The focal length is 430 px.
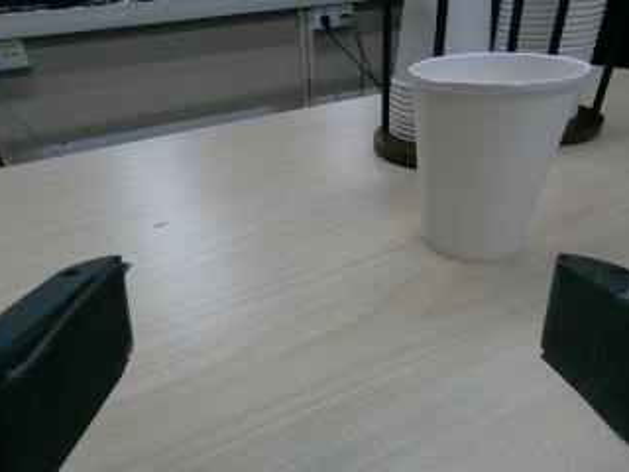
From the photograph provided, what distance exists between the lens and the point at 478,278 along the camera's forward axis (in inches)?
8.26

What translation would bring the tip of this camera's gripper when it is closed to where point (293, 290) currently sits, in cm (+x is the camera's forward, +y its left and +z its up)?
(9.5, 1.7, -1.9)

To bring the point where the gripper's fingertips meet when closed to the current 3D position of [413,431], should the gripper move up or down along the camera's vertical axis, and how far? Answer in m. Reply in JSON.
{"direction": "down", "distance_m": 0.057}

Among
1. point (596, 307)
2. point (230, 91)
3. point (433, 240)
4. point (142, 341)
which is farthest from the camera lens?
point (230, 91)

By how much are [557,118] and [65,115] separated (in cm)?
165.6

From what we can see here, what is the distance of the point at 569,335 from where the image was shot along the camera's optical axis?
0.082 meters

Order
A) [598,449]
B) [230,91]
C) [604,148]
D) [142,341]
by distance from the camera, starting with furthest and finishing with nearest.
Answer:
[230,91]
[604,148]
[142,341]
[598,449]

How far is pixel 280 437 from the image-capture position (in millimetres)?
142

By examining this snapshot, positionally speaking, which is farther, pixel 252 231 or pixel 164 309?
pixel 252 231

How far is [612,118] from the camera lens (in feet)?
1.317

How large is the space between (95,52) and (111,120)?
0.236m

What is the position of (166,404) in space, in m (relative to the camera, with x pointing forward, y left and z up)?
(0.155, 0.055, -0.062)

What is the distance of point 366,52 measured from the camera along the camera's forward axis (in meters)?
1.825

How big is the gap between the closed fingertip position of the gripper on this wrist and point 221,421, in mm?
77

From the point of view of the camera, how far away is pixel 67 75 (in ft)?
4.631

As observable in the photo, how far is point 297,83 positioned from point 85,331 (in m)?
1.820

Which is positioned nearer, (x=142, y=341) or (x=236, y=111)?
(x=142, y=341)

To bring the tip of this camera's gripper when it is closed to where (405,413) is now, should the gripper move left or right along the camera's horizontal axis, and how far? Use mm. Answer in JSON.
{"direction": "right", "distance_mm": 25}

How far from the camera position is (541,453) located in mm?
134

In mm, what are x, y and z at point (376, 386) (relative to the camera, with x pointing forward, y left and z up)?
(158, -23, -56)

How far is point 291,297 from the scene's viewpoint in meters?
0.204

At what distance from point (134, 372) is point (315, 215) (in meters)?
0.144

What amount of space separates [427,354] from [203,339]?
9.3 cm

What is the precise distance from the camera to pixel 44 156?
148.9cm

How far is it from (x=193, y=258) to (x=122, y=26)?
1.473m

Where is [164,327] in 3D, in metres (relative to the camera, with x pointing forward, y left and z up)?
(0.190, 0.068, -0.041)

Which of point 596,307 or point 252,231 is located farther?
point 252,231
